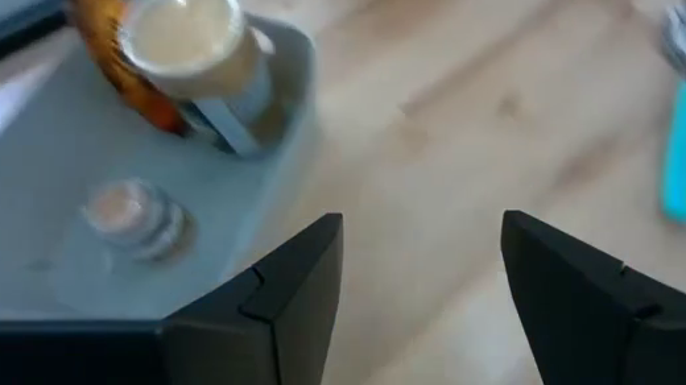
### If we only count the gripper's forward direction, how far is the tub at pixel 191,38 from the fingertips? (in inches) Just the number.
4.5

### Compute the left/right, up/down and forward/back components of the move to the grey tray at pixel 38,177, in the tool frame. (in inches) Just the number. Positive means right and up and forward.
[-8.3, -1.6, 5.0]

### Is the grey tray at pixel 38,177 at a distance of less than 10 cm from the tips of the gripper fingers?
no

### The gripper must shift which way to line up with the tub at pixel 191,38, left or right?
left

